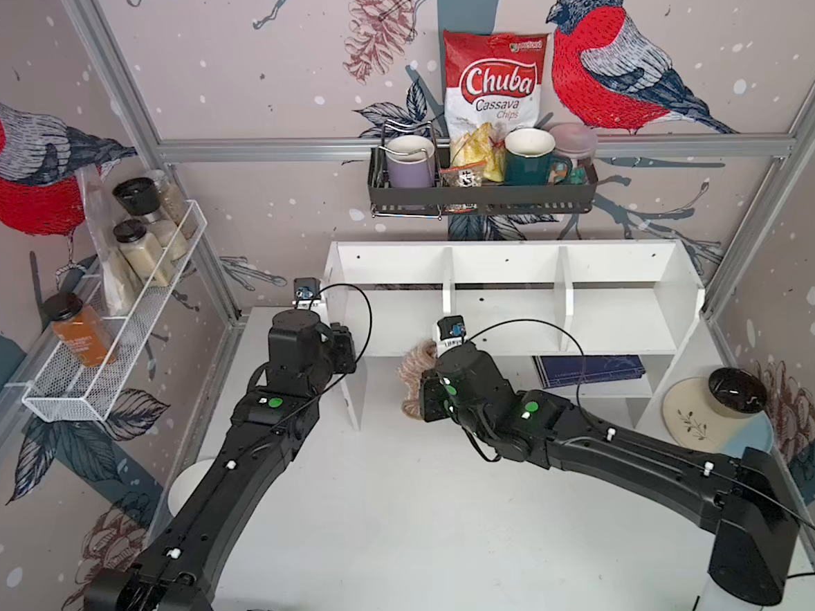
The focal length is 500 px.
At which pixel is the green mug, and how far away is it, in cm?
(530, 158), 81.7 cm
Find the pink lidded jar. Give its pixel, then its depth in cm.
(576, 143), 85.7 cm
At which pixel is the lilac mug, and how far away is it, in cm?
(410, 158), 81.6 cm
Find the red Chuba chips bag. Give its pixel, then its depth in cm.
(499, 84), 80.2 cm
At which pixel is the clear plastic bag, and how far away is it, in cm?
(117, 296), 71.4 cm
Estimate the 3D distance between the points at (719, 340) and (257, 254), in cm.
112.9
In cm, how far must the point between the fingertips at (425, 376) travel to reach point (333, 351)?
16.1
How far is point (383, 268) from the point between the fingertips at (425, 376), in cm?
20.6
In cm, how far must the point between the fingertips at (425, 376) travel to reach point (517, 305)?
21.9
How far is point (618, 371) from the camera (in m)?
0.925
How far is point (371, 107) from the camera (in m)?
0.930
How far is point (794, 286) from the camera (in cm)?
98.3
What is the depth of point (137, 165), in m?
0.935
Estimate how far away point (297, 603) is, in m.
0.808
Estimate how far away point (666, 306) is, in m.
0.873
